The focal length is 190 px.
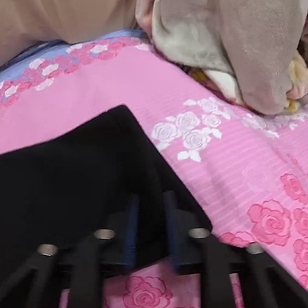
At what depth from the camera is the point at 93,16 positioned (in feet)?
0.982

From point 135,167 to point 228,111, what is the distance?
0.125 meters

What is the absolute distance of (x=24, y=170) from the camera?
137 mm

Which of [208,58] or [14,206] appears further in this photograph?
[208,58]

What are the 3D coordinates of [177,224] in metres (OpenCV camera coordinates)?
(0.012, 0.034, 0.085)

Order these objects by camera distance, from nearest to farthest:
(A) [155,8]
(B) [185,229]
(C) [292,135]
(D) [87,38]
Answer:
(B) [185,229] < (C) [292,135] < (A) [155,8] < (D) [87,38]

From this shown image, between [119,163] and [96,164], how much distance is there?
0.76 inches

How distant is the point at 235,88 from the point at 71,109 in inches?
9.05

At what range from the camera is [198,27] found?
0.793 ft

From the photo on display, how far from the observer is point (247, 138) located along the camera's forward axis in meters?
0.165

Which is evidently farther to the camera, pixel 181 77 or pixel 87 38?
pixel 87 38

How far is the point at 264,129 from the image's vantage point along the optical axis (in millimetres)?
232

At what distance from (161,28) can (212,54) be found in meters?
0.100

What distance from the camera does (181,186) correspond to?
0.128 m

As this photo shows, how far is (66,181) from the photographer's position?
0.130m

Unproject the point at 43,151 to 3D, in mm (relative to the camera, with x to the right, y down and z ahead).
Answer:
(-101, -2, 150)

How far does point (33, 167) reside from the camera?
5.48 inches
